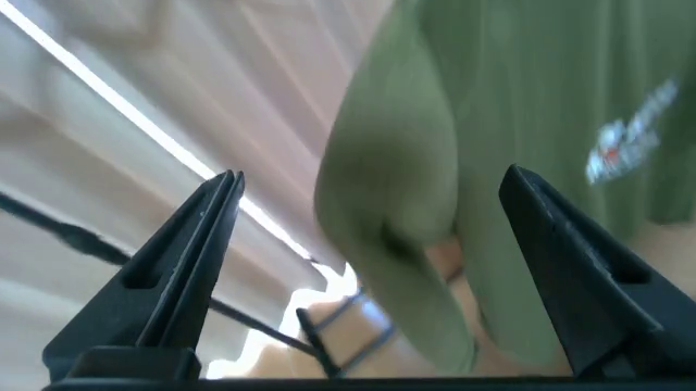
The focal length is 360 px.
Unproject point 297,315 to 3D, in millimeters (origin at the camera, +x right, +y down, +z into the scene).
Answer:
(-153, 396, 1167)

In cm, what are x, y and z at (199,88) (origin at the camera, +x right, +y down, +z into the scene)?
(-26.3, -19.5, 64.6)

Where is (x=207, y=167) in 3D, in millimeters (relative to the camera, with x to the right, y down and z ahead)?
(-270, -54, 702)

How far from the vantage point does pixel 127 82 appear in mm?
551

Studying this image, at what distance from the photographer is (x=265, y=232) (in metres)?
0.887

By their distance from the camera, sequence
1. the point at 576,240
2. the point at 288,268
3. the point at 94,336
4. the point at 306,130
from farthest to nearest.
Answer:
the point at 288,268 → the point at 306,130 → the point at 576,240 → the point at 94,336

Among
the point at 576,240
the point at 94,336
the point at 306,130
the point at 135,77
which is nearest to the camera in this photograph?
the point at 94,336

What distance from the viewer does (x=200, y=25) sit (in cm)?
58.7

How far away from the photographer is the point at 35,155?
22.60 inches

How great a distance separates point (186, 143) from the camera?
654mm

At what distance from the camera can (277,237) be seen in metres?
0.927

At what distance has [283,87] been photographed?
74.0 centimetres

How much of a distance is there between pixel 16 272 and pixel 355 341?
0.801 m

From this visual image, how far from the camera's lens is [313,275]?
3.559ft

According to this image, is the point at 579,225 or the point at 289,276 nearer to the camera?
the point at 579,225

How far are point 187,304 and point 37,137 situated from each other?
26.16 inches

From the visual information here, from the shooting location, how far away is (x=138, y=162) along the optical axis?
667mm

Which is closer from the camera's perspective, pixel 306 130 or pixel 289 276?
pixel 306 130

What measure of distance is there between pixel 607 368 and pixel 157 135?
68.3 cm

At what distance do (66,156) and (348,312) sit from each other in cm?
82.1

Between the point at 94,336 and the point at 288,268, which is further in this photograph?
the point at 288,268

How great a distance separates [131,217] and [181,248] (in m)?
0.717

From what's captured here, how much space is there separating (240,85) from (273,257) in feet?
1.598
